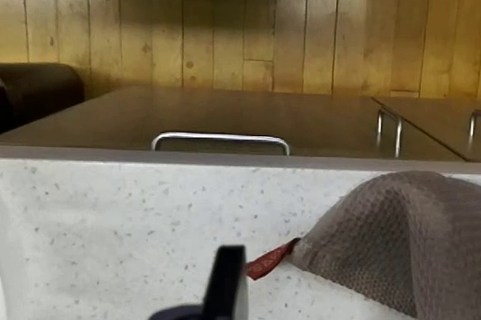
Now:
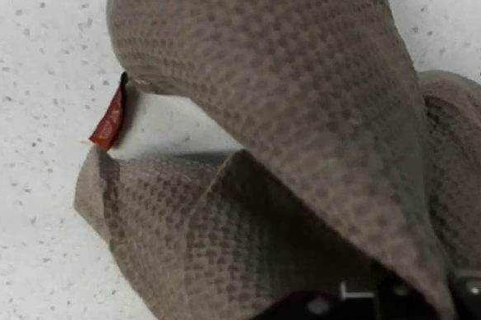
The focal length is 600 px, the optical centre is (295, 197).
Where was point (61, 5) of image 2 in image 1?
[269, 218]
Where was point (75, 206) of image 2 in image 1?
out of view
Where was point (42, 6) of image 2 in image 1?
[255, 217]
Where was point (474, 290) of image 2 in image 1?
on the gripper
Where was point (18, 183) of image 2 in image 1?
out of view
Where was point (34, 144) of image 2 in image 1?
hidden
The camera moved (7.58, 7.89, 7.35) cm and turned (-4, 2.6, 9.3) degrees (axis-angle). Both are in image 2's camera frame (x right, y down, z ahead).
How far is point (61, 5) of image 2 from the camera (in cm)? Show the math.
Same point in image 1: (269, 218)
Lens distortion: small
Corrected for the turn = (269, 218) rotated by (4, -2.6, -9.3) degrees = (242, 182)
Parallax in x = 242 - 61 = 181 px
Pixels from centre = 242 - 295 = -53 px
Depth = (focal length * move right - pixels from centre * move ahead) / parallax = (600 * 7.58 - (-53) * 7.35) / 181 = (4548 - (-389.55)) / 181 = 4937.55 / 181 = 27.3 cm
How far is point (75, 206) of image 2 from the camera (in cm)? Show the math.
Same point in image 1: out of view, so can't triangulate
Estimated depth ~ 30.1 cm
